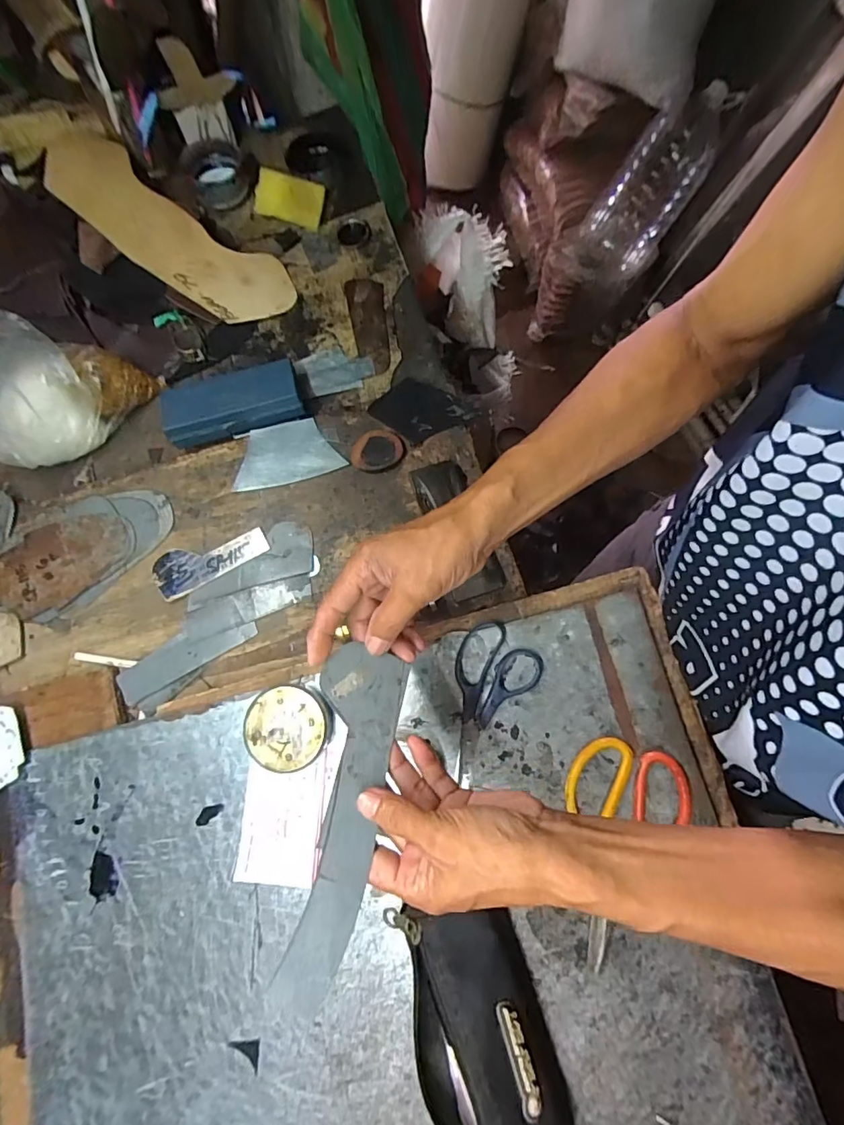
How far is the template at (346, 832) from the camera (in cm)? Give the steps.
Edges: (369, 652), (297, 1017)
Physical span ≈ 23.6 cm
Apparent span = √((369 - 297)² + (1017 - 652)²) = 372 px
Focal length ≈ 490 px
Depth = focal length · physical span / apparent span = 490 · 23.6 / 372 = 31.1 cm
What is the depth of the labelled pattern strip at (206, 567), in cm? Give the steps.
Edges: (157, 585), (260, 528)
Physical span ≈ 12.8 cm
Apparent span = √((260 - 157)² + (585 - 528)²) = 118 px
Depth = focal length · physical span / apparent span = 490 · 12.8 / 118 = 53.2 cm
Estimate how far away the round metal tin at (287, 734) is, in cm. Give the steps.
Edges: (243, 729), (332, 729)
Physical span ≈ 8.4 cm
Apparent span = 332 - 243 = 89 px
Depth = focal length · physical span / apparent span = 490 · 8.4 / 89 = 46.2 cm
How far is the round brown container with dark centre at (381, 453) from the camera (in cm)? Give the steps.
Edges: (351, 451), (405, 451)
Physical span ≈ 6.0 cm
Apparent span = 405 - 351 = 54 px
Depth = focal length · physical span / apparent span = 490 · 6.0 / 54 = 54.4 cm
